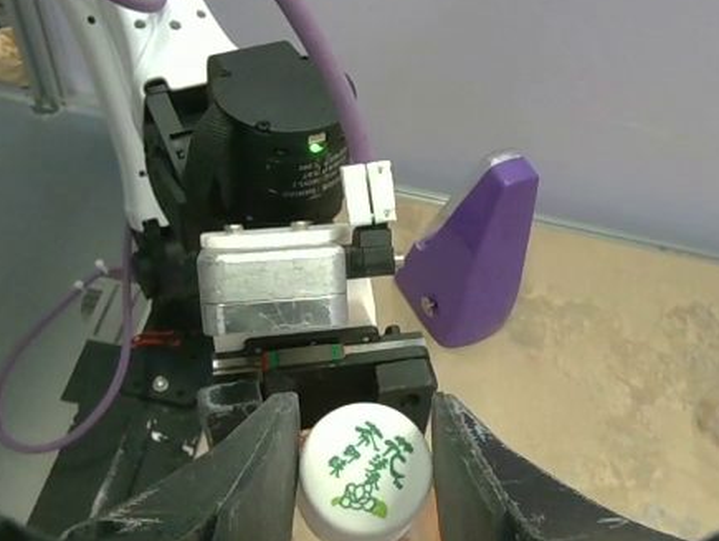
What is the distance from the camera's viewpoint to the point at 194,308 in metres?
0.593

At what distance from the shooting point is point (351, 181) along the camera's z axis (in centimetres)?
19.7

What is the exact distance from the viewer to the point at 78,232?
69.5cm

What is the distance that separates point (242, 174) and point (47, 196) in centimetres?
54.9

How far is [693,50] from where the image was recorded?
67.2cm

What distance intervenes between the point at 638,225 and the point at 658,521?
413 millimetres

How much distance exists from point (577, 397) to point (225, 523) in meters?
0.629

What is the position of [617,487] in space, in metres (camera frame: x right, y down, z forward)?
(0.243, 0.204, 0.591)

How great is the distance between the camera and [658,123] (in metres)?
0.740

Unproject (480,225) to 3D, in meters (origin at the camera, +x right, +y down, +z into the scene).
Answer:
(0.105, -0.038, 0.568)

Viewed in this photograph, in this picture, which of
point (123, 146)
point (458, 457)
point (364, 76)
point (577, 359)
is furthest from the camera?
point (364, 76)

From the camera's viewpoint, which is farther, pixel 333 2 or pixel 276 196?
pixel 333 2

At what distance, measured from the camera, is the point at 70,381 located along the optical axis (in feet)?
1.920

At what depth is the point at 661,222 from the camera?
84.6 cm

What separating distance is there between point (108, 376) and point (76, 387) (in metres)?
0.028

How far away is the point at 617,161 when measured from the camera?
786 millimetres

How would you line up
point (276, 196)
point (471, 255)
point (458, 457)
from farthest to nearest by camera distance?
point (471, 255)
point (276, 196)
point (458, 457)

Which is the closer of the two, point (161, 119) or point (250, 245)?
point (250, 245)

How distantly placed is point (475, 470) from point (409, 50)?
683mm

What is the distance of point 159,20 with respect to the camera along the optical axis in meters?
0.358

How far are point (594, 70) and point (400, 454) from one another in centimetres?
66.4

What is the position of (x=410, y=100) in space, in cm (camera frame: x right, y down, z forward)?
(5.9, -19.5, 76.8)

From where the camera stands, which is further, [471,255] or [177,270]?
[471,255]
